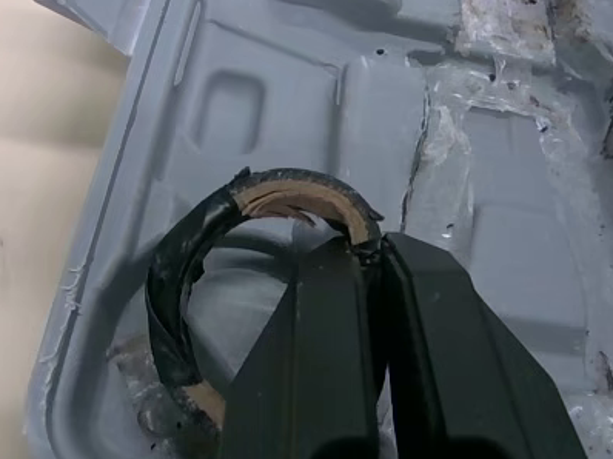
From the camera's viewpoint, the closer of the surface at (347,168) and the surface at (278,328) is the surface at (278,328).
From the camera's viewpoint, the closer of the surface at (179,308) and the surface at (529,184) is the surface at (179,308).
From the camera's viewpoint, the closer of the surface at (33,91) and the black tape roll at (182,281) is the black tape roll at (182,281).
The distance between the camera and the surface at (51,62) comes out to 140 millimetres.
